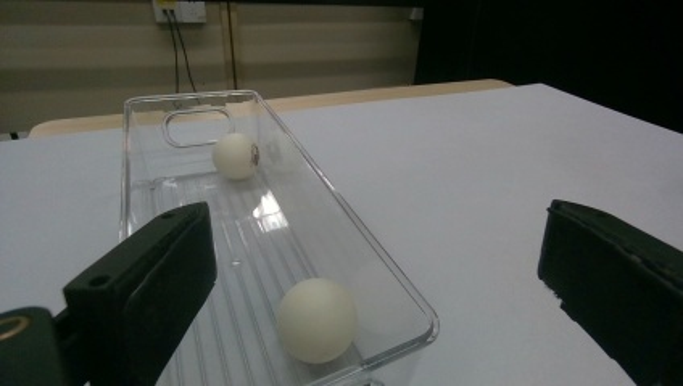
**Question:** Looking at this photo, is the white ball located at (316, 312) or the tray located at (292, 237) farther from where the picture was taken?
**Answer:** tray

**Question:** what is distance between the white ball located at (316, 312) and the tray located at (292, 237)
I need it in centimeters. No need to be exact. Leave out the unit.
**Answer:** 10

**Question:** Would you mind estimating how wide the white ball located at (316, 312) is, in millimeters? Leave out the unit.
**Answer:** 37

